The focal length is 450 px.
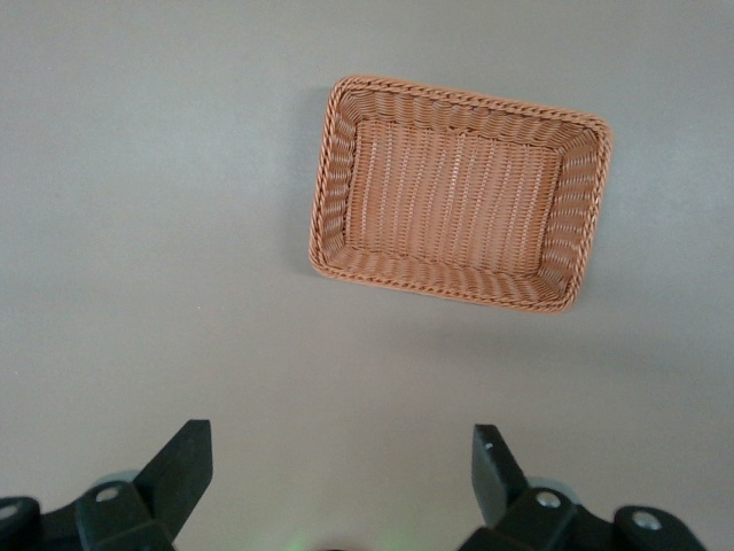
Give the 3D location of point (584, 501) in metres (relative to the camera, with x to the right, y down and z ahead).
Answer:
(0.324, 0.335, 0.669)

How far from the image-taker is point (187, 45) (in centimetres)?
57.3

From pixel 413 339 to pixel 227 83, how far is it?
42.6 cm

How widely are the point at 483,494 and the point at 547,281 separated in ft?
1.645

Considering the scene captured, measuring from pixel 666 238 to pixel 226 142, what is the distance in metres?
0.611

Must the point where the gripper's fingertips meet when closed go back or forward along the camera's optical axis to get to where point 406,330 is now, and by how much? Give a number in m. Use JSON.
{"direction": "forward", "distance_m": 0.467}

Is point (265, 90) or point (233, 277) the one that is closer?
point (265, 90)

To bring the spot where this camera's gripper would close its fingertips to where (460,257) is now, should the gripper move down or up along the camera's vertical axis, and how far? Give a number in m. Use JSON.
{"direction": "up", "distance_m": 0.093}

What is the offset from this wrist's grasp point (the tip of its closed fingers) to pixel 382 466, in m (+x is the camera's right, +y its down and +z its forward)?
(0.028, 0.218, 0.503)

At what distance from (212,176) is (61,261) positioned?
253 millimetres

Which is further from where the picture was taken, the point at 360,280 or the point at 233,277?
the point at 233,277

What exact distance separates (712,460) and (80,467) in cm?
95.5

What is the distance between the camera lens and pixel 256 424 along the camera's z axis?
0.661 metres

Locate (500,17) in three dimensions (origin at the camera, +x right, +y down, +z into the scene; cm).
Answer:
(16.5, -33.2, 55.8)

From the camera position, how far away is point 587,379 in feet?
2.092

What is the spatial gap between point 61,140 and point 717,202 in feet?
2.916

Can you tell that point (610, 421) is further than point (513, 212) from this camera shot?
Yes

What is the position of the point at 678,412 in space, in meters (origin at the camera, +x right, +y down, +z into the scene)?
(0.450, 0.193, 0.643)

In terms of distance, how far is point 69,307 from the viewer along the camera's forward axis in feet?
2.086

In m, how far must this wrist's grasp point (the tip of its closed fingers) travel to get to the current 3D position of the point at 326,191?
0.421

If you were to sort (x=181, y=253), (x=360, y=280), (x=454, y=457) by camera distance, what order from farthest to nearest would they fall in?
1. (x=454, y=457)
2. (x=181, y=253)
3. (x=360, y=280)

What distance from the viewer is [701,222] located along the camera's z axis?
597 mm

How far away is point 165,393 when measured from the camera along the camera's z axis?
65.5cm

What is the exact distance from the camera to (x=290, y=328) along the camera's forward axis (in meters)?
0.635

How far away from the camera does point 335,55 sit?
57.1 centimetres

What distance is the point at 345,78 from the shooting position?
52.2cm

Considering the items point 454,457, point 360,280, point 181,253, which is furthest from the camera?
point 454,457
